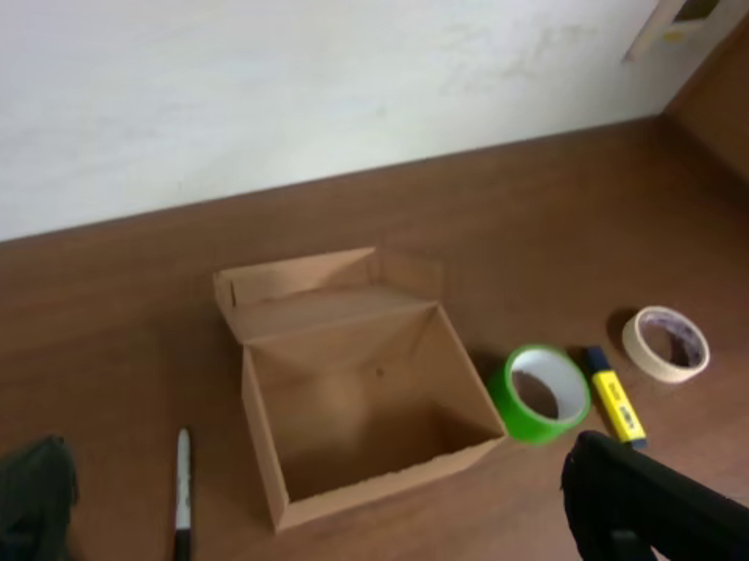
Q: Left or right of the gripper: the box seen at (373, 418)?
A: right
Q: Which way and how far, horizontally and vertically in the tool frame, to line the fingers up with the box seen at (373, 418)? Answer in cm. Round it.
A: 5 cm right, 28 cm down
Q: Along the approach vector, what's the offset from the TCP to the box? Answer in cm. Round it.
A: 33 cm
